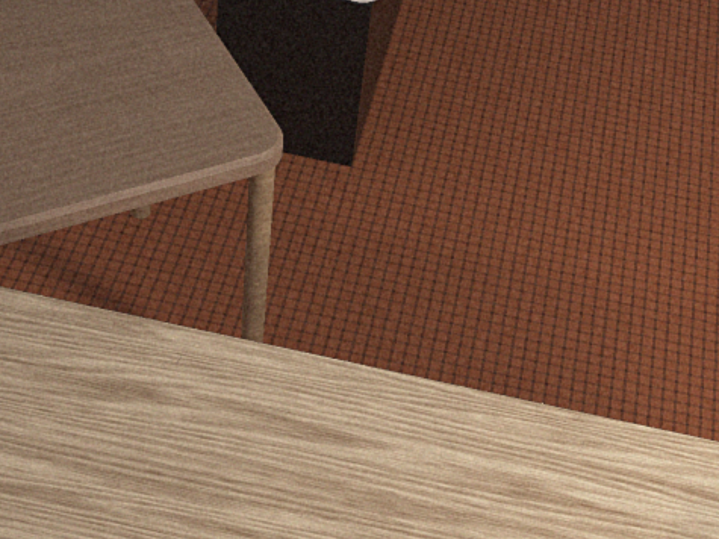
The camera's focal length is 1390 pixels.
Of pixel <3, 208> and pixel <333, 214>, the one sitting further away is pixel <333, 214>.
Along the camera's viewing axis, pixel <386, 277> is 2.0 m out.
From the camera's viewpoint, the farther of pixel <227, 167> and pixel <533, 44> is pixel <533, 44>.
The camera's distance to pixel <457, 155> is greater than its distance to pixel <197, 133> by 0.7 m.
